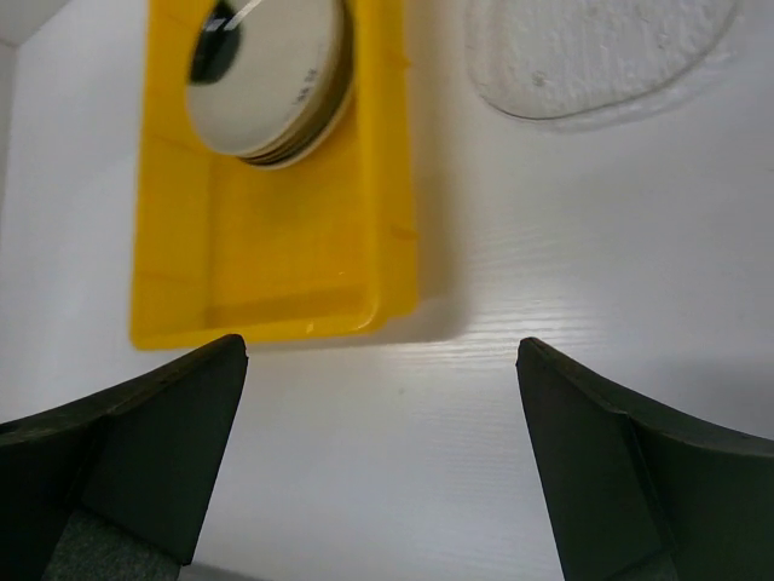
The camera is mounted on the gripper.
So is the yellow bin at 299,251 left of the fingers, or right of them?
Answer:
Left, I think.
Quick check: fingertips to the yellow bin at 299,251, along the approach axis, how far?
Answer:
7.0 in from the fingertips.
